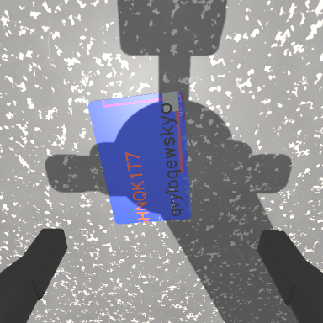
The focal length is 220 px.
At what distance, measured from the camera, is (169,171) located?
0.14m

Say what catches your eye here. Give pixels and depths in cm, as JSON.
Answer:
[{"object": "card", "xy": [144, 155], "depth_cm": 13.4}]

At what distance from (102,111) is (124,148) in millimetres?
25

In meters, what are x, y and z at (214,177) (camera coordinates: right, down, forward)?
(0.033, 0.010, 0.141)

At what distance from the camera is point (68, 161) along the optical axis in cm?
13.6

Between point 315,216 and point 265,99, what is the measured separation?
0.301ft

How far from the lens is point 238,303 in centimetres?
18.9

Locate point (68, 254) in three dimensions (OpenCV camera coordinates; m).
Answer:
(-0.073, 0.072, 0.167)

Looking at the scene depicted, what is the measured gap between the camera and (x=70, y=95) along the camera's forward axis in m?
0.12

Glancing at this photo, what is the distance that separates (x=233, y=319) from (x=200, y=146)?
0.17 metres

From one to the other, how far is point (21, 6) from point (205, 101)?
10.3 centimetres

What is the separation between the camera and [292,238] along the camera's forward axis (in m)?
0.16

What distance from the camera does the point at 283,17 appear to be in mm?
107

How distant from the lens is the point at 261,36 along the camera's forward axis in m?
0.11

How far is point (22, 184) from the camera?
0.468 ft
